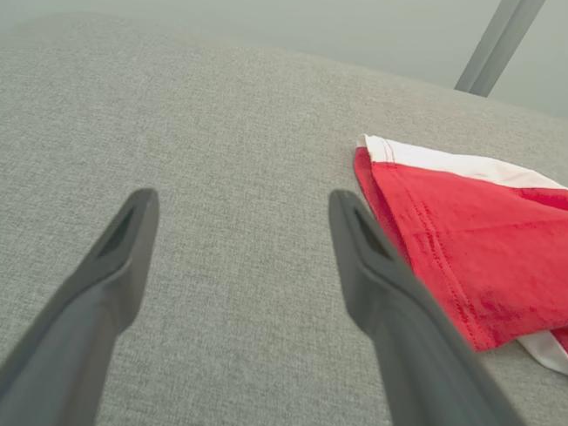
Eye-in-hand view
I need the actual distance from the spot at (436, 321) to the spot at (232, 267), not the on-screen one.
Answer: Estimated: 156 mm.
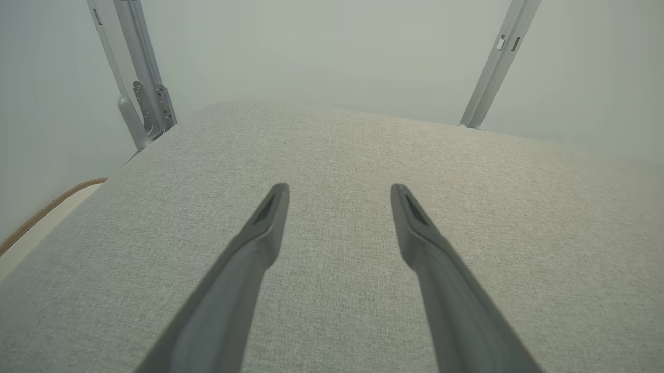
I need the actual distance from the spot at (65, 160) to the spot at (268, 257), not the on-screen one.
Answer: Estimated: 743 mm.
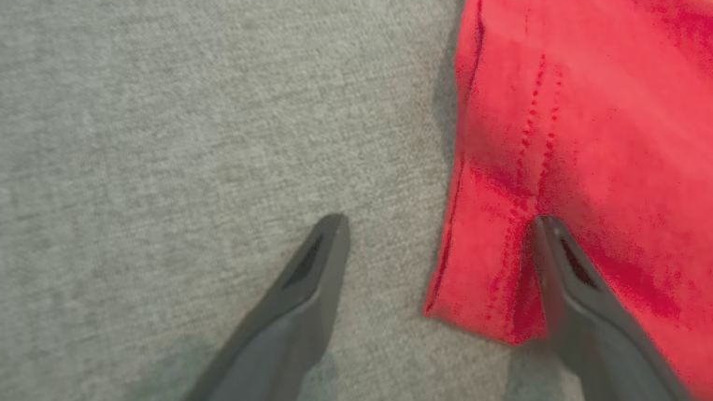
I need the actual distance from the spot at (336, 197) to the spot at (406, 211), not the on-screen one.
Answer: Estimated: 16 mm.
